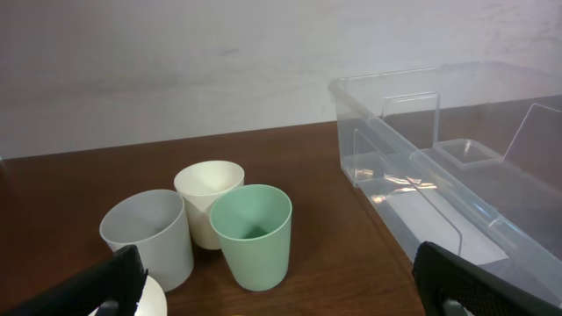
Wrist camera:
Edge to edge, the green cup at (252, 210) spans 6.5 cm.
The picture puts the green cup at (252, 210) at a depth of 30.5 cm.
The span of the green cup at (252, 210) along its longest direction is 10.2 cm.
